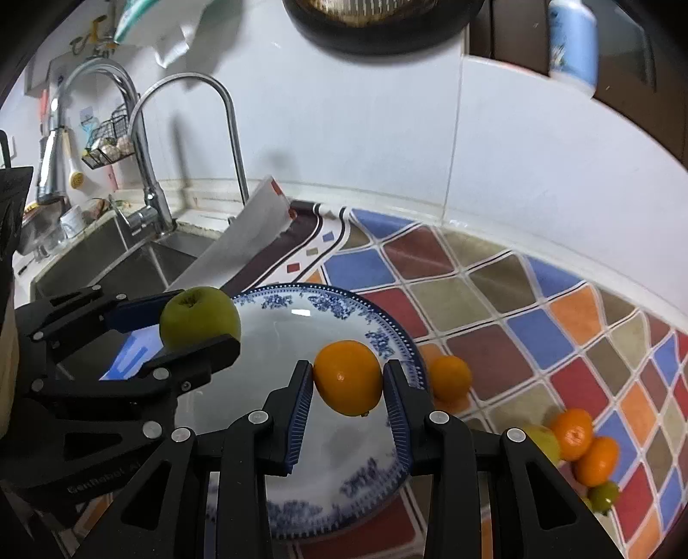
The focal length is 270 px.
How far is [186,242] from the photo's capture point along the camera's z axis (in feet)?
1.316

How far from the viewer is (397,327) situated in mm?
218

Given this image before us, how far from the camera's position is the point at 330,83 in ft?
0.793

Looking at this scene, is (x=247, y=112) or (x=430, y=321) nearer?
(x=430, y=321)

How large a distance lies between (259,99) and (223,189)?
18.6 cm

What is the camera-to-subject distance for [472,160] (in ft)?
0.786

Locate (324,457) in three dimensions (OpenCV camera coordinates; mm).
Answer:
(-15, 104, 148)

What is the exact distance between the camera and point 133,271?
0.358 m

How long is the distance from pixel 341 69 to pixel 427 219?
0.697 feet

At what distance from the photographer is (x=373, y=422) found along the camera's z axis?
165mm

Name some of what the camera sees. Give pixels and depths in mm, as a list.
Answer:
- orange (348,379): 112 mm
- table (495,301): 259 mm

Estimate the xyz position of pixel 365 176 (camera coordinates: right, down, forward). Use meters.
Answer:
(0.023, -0.151, 0.311)

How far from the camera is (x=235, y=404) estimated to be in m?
0.176

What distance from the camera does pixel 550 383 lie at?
18.1 centimetres

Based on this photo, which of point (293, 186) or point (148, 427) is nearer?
point (148, 427)

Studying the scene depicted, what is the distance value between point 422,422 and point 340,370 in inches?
1.85

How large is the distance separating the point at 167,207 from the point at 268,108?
28.7 centimetres

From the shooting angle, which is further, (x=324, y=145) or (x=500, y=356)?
(x=324, y=145)
